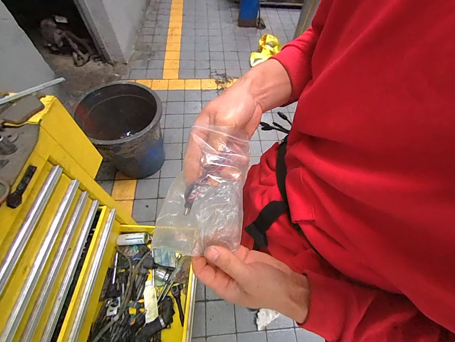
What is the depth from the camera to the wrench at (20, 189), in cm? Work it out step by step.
Opposite edges: (29, 165), (10, 208)
Actual size across the line of sight ≈ 10.1 cm
Size in pixels = √((29 - 10)² + (208 - 165)²) = 47 px
Focal length ≈ 220 px
Depth = focal length × actual size / size in pixels = 220 × 10.1 / 47 = 47.3 cm
